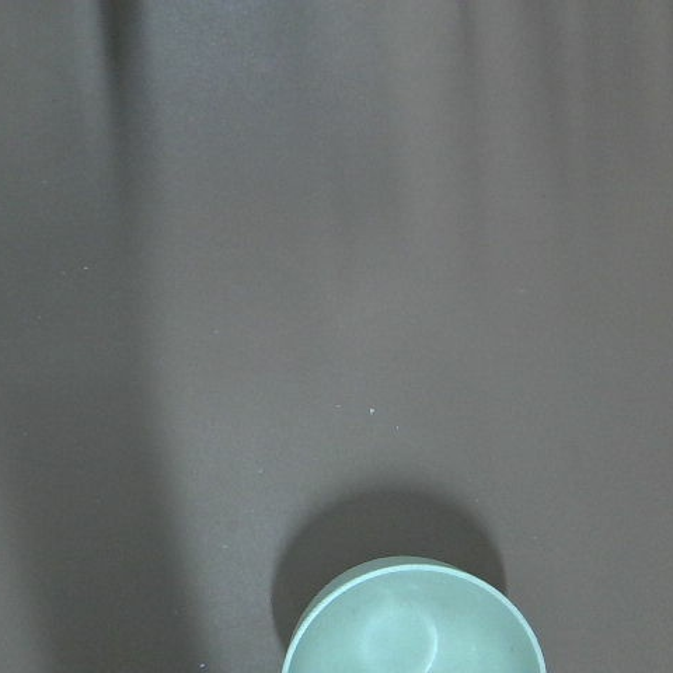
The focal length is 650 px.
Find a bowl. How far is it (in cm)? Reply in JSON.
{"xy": [398, 613], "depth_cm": 37.0}
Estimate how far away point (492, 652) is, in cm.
35.1
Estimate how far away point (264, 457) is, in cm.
37.3
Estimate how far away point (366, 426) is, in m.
0.374
